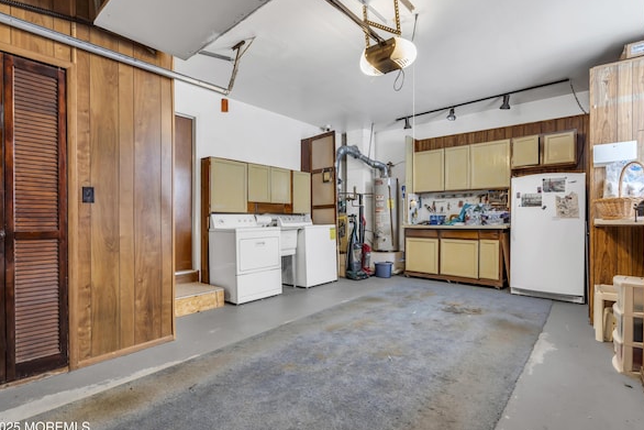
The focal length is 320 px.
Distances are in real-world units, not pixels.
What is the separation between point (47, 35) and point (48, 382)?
2200mm

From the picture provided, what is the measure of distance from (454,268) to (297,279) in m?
2.43

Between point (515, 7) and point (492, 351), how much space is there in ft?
9.42

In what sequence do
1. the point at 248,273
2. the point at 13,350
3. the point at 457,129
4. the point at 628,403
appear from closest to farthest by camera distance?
the point at 628,403, the point at 13,350, the point at 248,273, the point at 457,129

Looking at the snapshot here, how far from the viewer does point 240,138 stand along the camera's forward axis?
5.06 meters

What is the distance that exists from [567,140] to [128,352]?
5.54m

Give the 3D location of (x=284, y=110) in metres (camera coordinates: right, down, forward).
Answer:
(-0.63, -1.76, 5.47)

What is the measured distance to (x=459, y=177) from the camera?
17.2ft

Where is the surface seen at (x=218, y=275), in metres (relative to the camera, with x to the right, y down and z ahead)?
(-1.33, 0.78, 4.23)

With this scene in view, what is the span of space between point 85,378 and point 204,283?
226 centimetres

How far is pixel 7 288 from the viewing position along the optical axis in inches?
79.6

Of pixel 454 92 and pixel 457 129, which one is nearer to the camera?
pixel 454 92

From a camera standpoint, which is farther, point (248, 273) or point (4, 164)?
point (248, 273)

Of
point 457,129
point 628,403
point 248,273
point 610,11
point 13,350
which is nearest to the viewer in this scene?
point 628,403

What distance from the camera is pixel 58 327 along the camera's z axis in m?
2.22

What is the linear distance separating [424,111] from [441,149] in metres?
0.70

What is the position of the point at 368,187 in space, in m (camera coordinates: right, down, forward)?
(0.95, -0.55, 6.46)

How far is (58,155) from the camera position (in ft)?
7.30

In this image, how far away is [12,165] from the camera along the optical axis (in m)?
2.05

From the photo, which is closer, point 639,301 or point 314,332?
point 639,301

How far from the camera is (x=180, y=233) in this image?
14.5ft

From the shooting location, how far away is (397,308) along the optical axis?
3.62 metres

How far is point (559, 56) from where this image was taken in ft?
11.7
